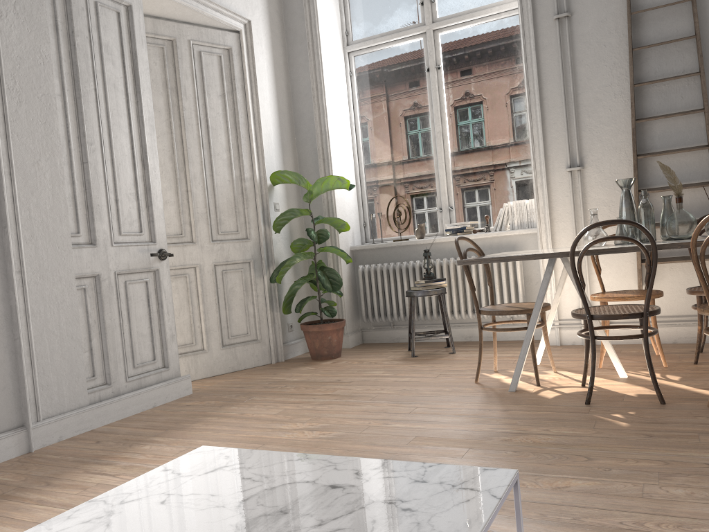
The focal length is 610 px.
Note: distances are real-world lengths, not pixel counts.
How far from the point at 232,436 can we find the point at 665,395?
7.31 ft

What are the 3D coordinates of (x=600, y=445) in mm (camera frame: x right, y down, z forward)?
(1007, 710, 2511)

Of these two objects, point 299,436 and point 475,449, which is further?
point 299,436

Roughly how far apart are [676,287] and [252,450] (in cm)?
390

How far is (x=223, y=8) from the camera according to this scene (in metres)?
4.91

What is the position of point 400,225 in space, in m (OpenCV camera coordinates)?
(0.45, -0.44, 5.94)

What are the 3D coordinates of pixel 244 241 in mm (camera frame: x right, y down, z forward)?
(-919, -249, 5111)

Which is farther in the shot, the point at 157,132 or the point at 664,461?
the point at 157,132

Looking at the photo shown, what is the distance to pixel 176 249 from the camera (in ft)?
15.5

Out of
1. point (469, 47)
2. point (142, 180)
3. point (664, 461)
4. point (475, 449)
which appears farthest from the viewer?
point (469, 47)

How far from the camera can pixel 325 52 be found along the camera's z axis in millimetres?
5688

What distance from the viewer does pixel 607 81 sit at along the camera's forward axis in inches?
180

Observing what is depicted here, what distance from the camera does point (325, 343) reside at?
202 inches

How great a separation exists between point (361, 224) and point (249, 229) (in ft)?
4.38

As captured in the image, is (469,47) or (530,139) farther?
(469,47)

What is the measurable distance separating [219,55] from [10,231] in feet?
8.29

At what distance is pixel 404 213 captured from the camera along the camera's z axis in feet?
19.4

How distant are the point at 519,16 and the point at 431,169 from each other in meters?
1.52

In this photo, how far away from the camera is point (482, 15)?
5.41 m

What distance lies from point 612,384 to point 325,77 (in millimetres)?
3690

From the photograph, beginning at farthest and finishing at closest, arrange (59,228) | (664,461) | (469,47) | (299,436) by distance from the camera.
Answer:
1. (469,47)
2. (59,228)
3. (299,436)
4. (664,461)

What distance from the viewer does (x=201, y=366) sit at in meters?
4.83

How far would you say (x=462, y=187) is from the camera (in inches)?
222
